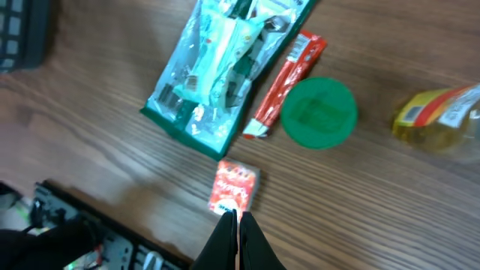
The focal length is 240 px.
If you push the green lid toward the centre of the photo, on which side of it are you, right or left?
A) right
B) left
A
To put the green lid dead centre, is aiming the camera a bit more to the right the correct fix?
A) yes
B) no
A
